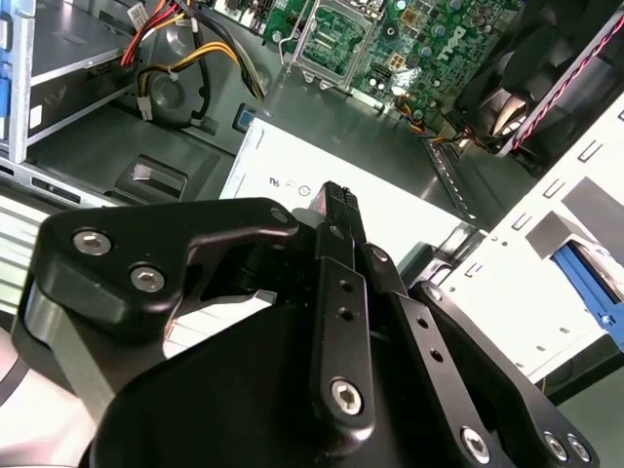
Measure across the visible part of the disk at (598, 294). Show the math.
Real span ≈ 2.1 cm
Edge pixels: (586, 304), (608, 287)
Apparent span = √((608 − 586)² + (304 − 287)²) = 28 px
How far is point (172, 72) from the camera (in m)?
0.272
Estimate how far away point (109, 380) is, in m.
0.062
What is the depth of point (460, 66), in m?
0.303
